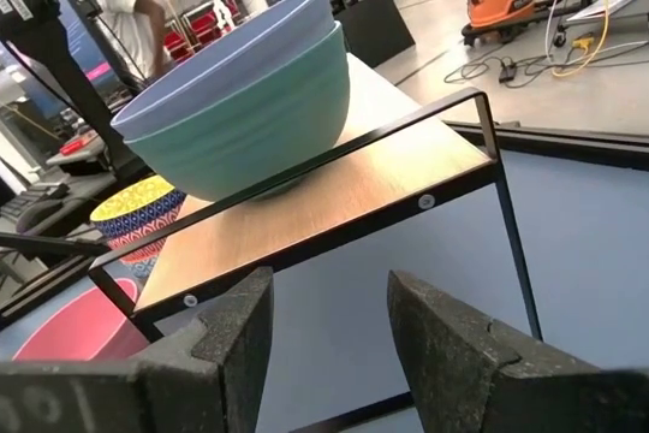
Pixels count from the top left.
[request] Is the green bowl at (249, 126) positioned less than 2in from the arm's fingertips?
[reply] No.
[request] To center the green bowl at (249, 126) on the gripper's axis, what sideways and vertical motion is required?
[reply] 1.4in to the left / 1.2in up.
